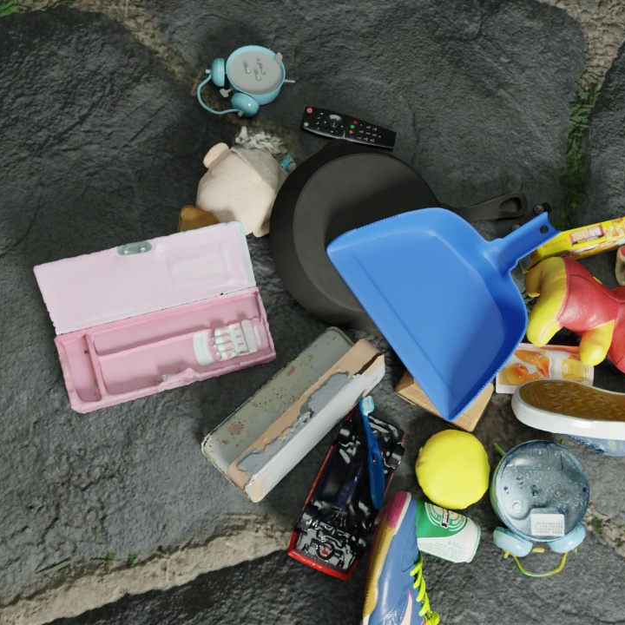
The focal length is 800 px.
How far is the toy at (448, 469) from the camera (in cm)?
94.5
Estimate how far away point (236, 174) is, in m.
0.927
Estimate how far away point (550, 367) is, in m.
0.993
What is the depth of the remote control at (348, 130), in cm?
105.6
